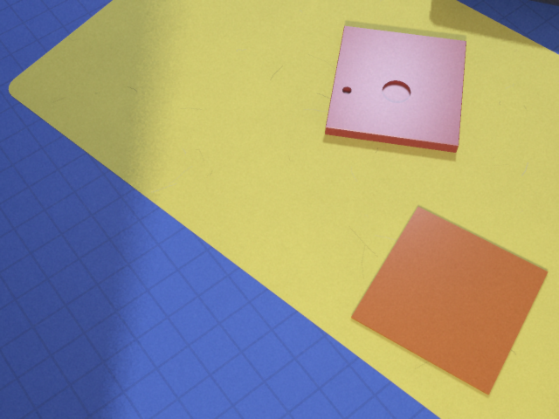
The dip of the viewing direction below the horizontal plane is 61 degrees.
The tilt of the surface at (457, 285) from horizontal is 0 degrees.
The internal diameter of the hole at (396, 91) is 2 centimeters.
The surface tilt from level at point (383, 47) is 0 degrees.
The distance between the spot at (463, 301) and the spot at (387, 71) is 20 centimeters.
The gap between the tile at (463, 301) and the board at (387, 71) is 5 centimeters.
